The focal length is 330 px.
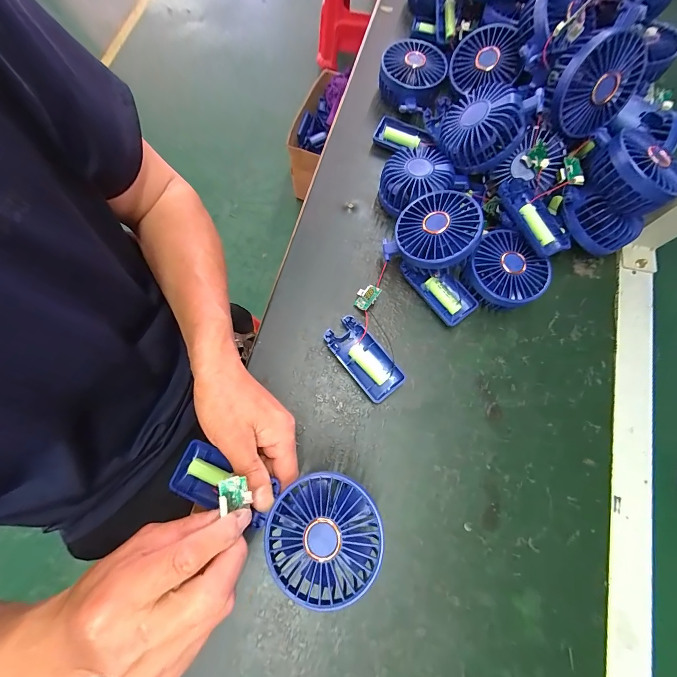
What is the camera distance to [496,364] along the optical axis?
365 millimetres

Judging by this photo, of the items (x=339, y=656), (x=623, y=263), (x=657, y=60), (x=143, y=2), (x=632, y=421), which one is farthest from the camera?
(x=143, y=2)

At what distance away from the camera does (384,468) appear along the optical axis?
32.9 cm

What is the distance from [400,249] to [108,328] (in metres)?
0.289

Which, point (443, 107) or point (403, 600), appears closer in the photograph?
point (403, 600)

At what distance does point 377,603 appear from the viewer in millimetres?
295

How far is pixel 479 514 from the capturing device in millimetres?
320

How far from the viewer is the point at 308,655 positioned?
0.283 meters

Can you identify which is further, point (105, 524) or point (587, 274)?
point (587, 274)

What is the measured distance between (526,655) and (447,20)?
762 mm

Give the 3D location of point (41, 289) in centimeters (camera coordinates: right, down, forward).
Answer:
(-19.9, -3.3, 21.8)

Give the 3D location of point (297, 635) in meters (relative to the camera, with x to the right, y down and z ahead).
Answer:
(-0.036, 0.261, 0.286)

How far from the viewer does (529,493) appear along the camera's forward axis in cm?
32.8

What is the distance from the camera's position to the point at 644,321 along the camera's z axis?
0.381 metres

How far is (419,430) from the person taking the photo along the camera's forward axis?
0.341 m

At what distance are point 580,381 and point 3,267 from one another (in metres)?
0.510

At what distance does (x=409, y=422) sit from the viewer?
344mm

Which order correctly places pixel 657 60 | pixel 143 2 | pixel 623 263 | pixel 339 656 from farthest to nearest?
1. pixel 143 2
2. pixel 657 60
3. pixel 623 263
4. pixel 339 656

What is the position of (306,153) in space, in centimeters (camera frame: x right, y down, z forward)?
(-10.2, -58.8, 103.5)

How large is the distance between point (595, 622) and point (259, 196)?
1.341m

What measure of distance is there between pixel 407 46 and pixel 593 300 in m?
0.406

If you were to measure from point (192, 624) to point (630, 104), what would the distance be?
1.999 feet

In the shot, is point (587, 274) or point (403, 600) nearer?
point (403, 600)
